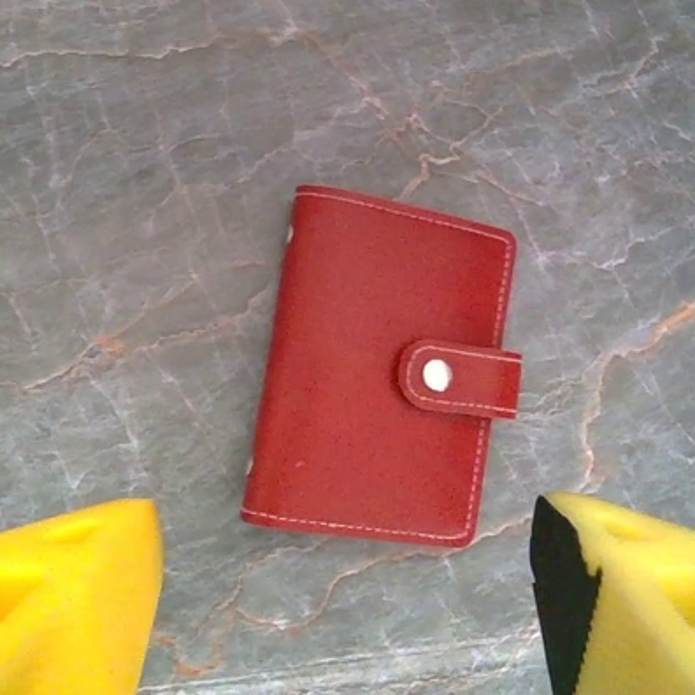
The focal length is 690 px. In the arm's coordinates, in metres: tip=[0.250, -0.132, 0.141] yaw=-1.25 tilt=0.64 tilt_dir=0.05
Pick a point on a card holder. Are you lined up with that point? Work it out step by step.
Card holder: at (379, 365)
Spot straight below the gripper: (271, 455)
Offset right in the image: about 0.035 m
Offset up in the image: about 0.025 m
Image right, in the arm's axes = (cos(yaw), sin(yaw)) = (cos(-1.25), sin(-1.25)) = (0.315, -0.949)
Image up, in the arm's axes = (-sin(yaw), cos(yaw)) = (0.949, 0.315)
Move = offset right * image right + offset up * image up = 0.035 * (0.315, -0.949) + 0.025 * (0.949, 0.315) = (0.035, -0.025) m
Goal = tip + move = (0.250, -0.132) + (0.035, -0.025) = (0.285, -0.157) m
Length of the move = sqrt(0.035^2 + (-0.025)^2) = 0.043 m
Lined up (within 0.02 m)? 0.043 >= 0.02, so no
